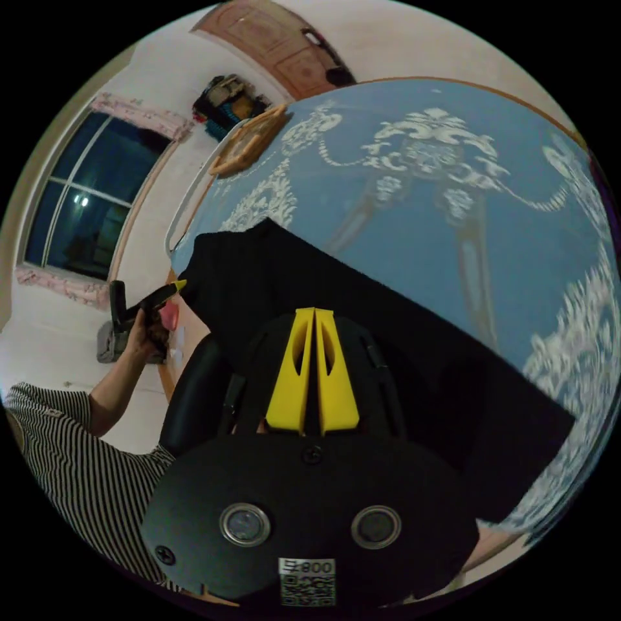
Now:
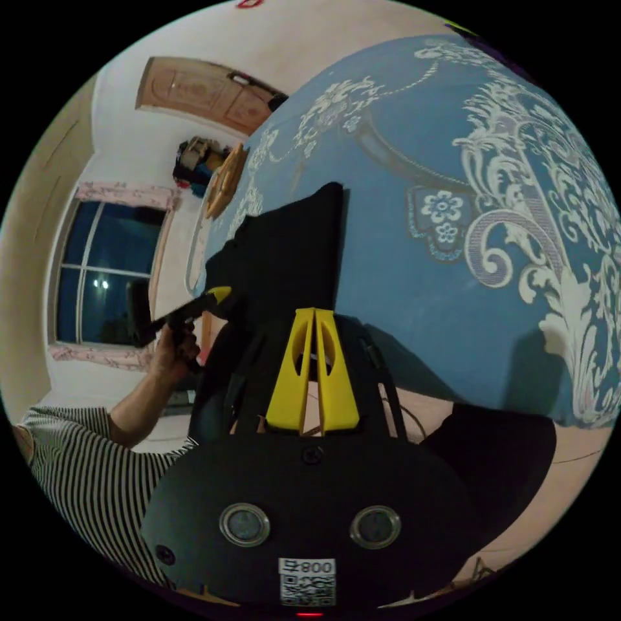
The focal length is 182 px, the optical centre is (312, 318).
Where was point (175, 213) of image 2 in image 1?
[179, 146]
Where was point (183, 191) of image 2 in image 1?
[196, 125]
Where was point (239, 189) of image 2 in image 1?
[263, 161]
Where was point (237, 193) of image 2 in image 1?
[258, 165]
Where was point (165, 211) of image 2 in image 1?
[169, 141]
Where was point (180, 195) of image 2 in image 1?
[192, 128]
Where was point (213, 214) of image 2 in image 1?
[220, 173]
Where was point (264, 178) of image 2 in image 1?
[305, 172]
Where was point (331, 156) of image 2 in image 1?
[414, 223]
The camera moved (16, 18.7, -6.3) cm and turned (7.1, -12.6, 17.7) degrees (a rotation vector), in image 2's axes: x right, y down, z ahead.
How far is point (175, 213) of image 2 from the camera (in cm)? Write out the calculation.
Same point in image 1: (179, 146)
Lens distortion: too large to triangulate
Estimated depth ≈ 317.8 cm
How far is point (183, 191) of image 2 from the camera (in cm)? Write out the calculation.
Same point in image 1: (196, 125)
Lens distortion: too large to triangulate
Estimated depth ≈ 310.4 cm
